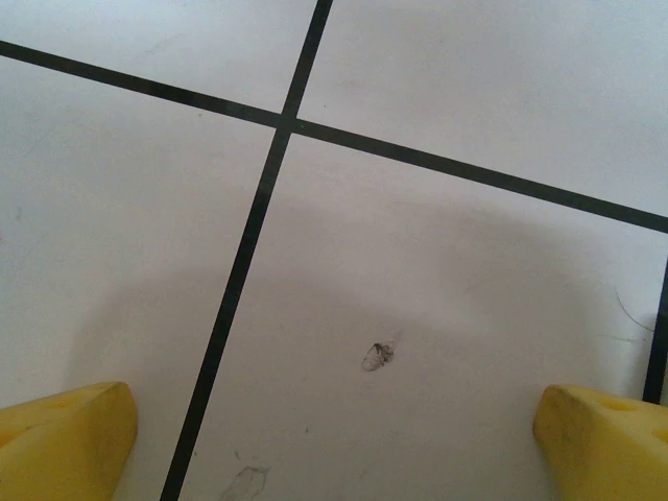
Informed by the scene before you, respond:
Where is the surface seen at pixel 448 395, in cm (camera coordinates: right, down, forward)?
(2.7, 3.3, 9.4)

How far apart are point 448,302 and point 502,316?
0.013 metres

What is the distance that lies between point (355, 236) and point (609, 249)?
0.200 feet

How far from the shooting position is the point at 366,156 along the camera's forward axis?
102 mm

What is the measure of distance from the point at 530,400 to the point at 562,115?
7.0 cm

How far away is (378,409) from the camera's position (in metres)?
0.094

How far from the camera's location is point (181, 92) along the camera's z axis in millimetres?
105

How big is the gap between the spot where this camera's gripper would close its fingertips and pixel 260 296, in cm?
3.0

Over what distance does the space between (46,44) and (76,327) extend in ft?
0.245

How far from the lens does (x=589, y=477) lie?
0.078 metres

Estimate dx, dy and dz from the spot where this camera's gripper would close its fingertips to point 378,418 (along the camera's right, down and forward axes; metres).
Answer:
(0.009, 0.003, 0.000)

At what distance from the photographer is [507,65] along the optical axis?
0.105 m

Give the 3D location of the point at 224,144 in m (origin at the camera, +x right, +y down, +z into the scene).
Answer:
(-0.027, -0.027, 0.103)

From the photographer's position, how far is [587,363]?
9.5 cm

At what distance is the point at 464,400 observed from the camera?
9.4 cm

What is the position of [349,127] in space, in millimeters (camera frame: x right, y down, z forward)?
(4, -31, 103)

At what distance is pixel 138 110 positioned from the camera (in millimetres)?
105

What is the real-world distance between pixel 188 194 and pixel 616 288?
106 millimetres

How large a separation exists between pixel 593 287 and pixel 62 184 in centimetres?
13.2

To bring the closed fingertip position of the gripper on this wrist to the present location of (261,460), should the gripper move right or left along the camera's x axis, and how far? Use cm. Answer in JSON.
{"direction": "left", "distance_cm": 1.7}

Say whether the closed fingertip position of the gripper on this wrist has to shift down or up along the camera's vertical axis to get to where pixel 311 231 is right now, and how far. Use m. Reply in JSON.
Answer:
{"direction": "up", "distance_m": 0.039}

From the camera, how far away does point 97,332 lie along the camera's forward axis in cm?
9.7
